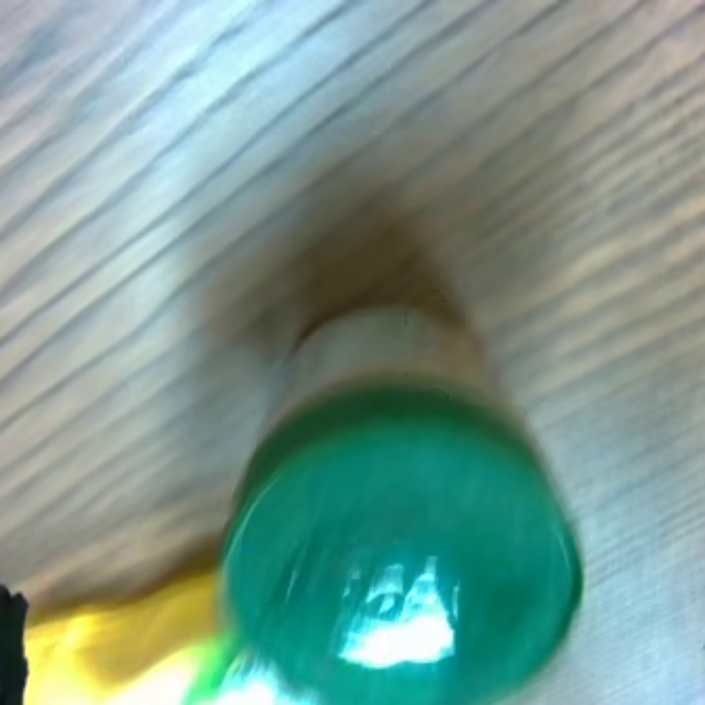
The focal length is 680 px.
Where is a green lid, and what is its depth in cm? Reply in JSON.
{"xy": [401, 565], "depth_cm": 11.0}
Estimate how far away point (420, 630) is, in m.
0.112
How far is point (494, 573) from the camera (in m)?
0.111
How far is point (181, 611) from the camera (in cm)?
21.2
